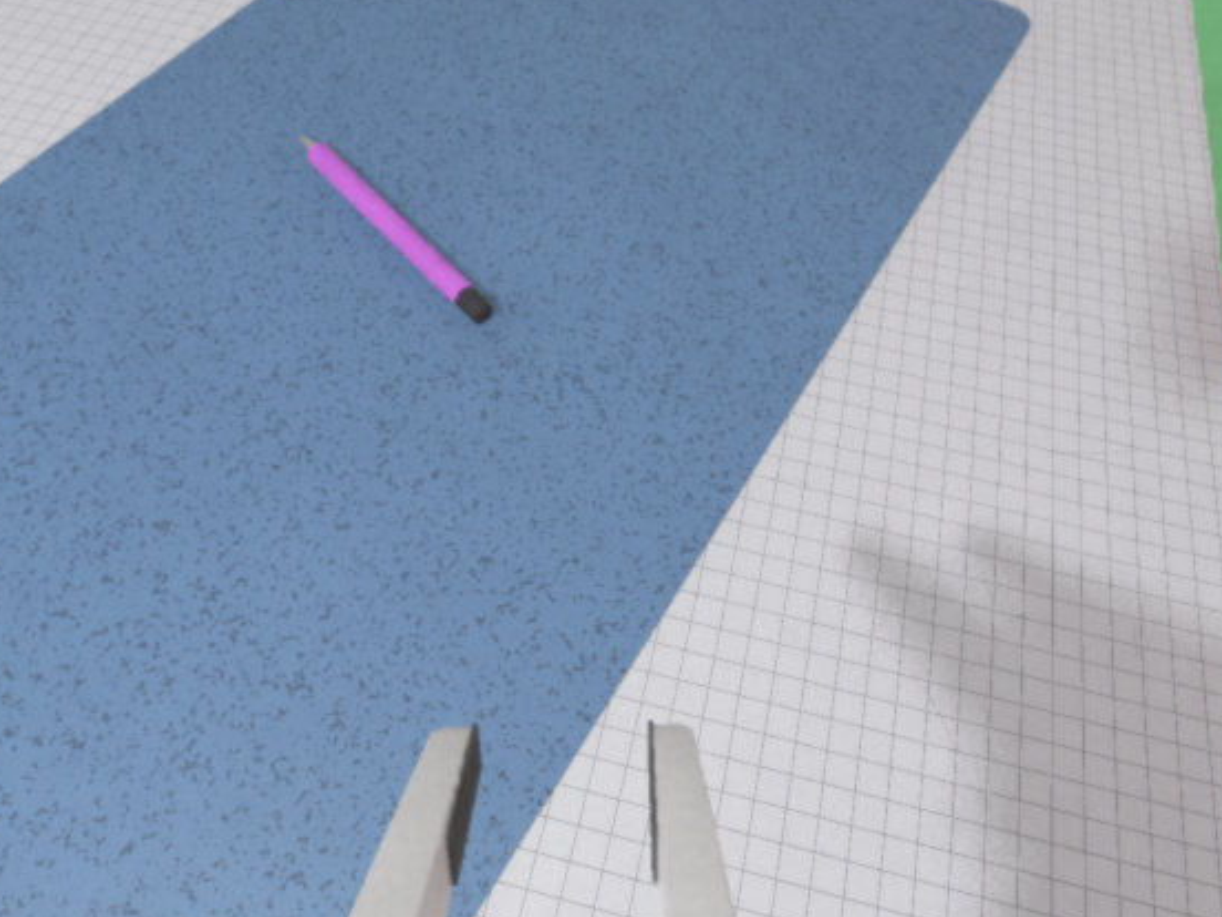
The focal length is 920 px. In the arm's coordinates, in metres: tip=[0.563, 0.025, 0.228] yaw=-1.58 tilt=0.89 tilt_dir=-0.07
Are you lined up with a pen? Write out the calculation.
Pen: at (399, 233)
Going straight down, the gripper lands at: (568, 864)
Error right in the picture ≈ -0.073 m
Error up in the picture ≈ 0.237 m
Picture right, in the arm's axes = (cos(yaw), sin(yaw)) = (cos(-1.58), sin(-1.58)) = (-0.009, -1.000)
Picture up, in the arm's axes = (-sin(yaw), cos(yaw)) = (1.000, -0.009)
Move = error right × picture right + error up × picture up = -0.073 × (-0.009, -1.000) + 0.237 × (1.000, -0.009) = (0.238, 0.071) m
Goal = tip + move = (0.563, 0.025) + (0.238, 0.071) = (0.801, 0.096) m
Length of the move = √(0.238² + 0.071²) = 0.248 m
Lined up (within 0.02 m)? 0.248 ≥ 0.02, so no
